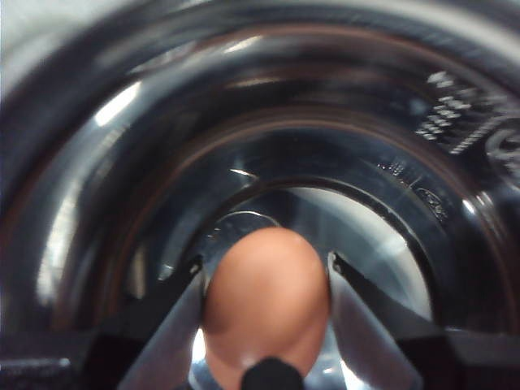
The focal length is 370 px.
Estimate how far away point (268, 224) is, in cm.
21.5
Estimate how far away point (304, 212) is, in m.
0.216
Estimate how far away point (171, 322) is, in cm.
9.4
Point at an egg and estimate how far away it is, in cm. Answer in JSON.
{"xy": [268, 301], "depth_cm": 10.8}
